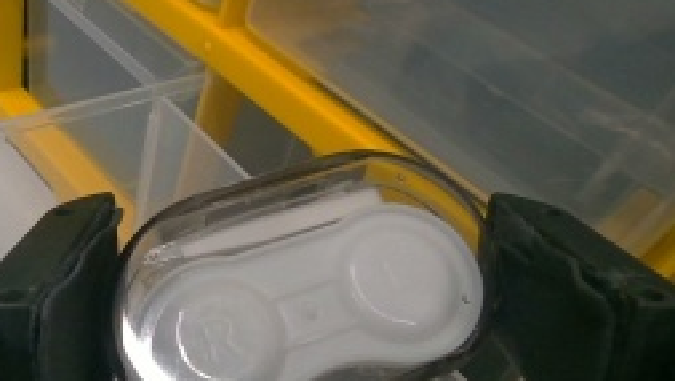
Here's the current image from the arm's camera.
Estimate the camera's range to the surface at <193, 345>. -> About 7.1 centimeters from the camera.
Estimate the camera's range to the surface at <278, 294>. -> About 7.6 centimeters from the camera.
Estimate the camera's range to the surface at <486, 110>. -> About 13.2 centimeters from the camera.
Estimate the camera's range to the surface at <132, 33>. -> About 18.3 centimeters from the camera.
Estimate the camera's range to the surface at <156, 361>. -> About 7.0 centimeters from the camera.
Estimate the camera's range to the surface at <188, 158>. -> About 15.9 centimeters from the camera.
